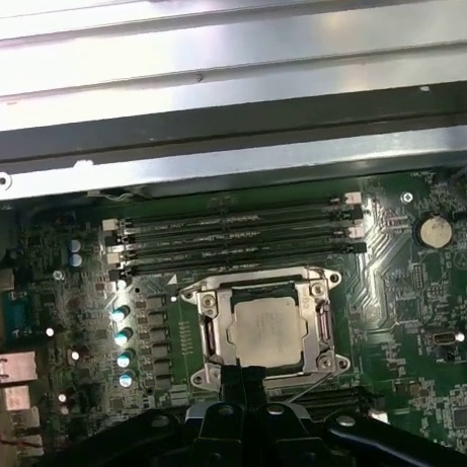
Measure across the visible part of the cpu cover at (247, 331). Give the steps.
Actual span ≈ 8.2 cm
Endpoints: (201, 336), (331, 323)
Apparent span = √((331 − 201)² + (336 − 323)²) = 131 px
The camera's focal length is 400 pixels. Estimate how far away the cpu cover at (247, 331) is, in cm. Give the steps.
Depth = focal length × actual span ÷ apparent span = 400 × 8.2 ÷ 131 = 25.0 cm
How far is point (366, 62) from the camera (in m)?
0.278
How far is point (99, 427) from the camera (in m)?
0.257
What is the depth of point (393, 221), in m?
0.256
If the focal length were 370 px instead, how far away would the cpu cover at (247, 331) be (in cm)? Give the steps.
Depth = focal length × actual span ÷ apparent span = 370 × 8.2 ÷ 131 = 23.2 cm
